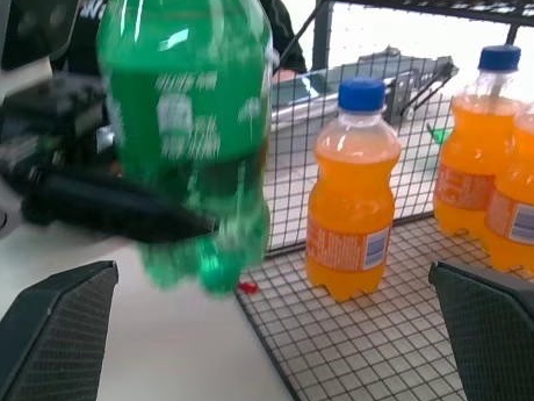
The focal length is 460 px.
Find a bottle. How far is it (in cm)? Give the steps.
Position in the image: (186, 120)
Edge pixels: (114, 131), (268, 131)
Span in the image = 268 − 114 = 154 px
Actual span ≈ 5.8 cm
Distance = focal length × actual span / span in the image = 460 × 5.8 / 154 = 17.3 cm
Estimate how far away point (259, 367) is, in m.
0.299
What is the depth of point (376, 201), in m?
0.303
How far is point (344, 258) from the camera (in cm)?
32.2
